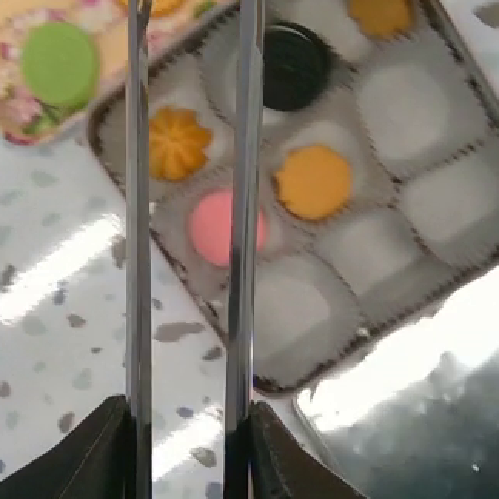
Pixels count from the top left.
(1) Measured horizontally, which side edge of the photo is a shorter distance from the green cookie: right or left?
Solution: left
(2) If someone accidentally deleted half the image and the green cookie vanished, which half went, left or right?
Solution: left
(3) If someone looks at this photo as it is, which side, right or left, should they search for the square tin seen at (x=473, y=191)?
Solution: right
